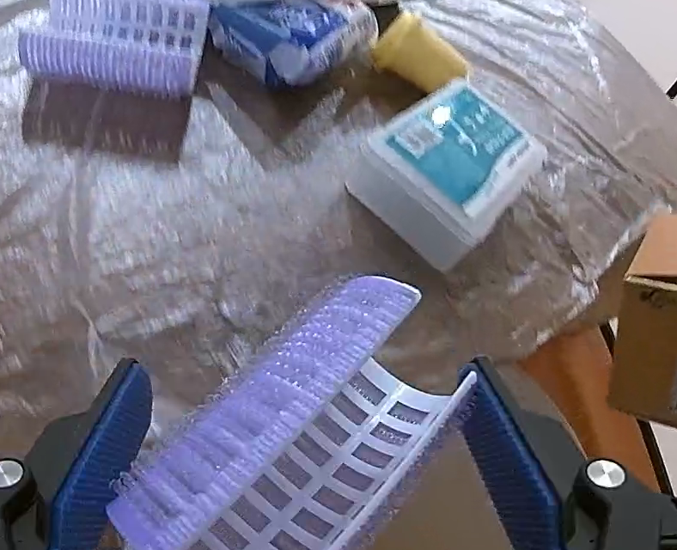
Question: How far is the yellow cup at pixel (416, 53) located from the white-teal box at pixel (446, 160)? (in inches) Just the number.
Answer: 2.7

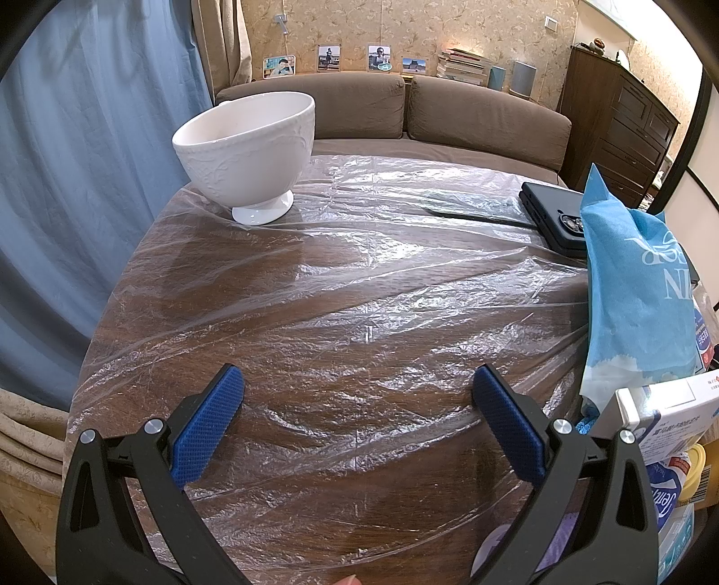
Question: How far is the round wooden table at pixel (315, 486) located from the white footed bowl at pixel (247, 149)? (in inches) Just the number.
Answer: 5.7

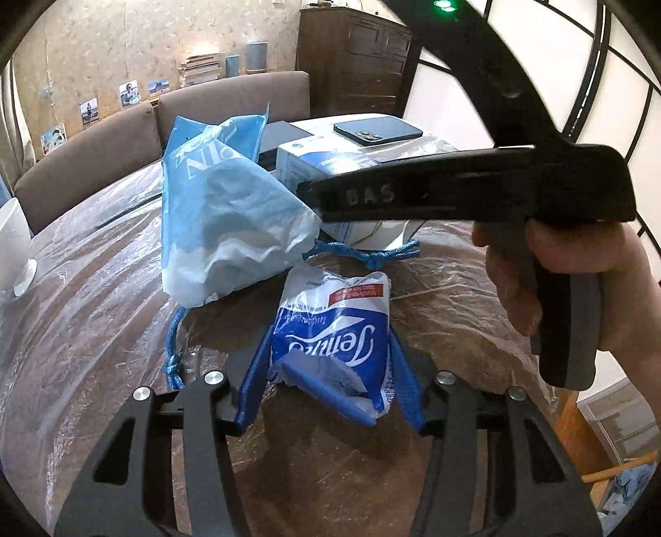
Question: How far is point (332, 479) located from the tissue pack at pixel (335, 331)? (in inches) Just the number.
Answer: 2.9

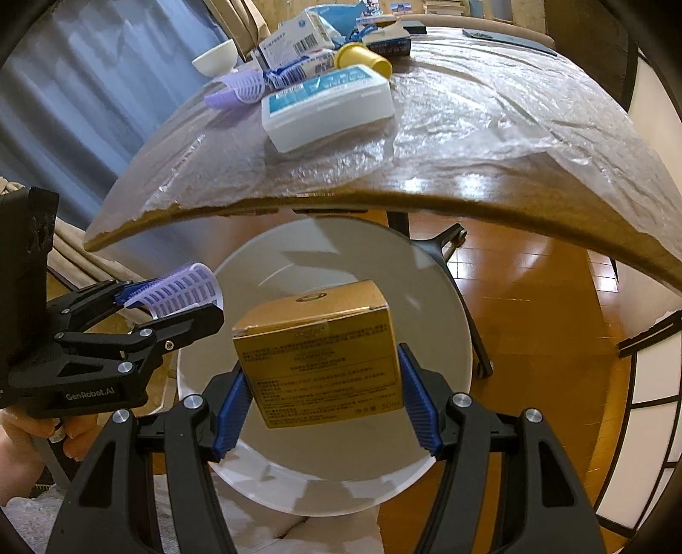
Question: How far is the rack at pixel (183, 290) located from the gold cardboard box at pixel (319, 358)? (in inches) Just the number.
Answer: 4.3

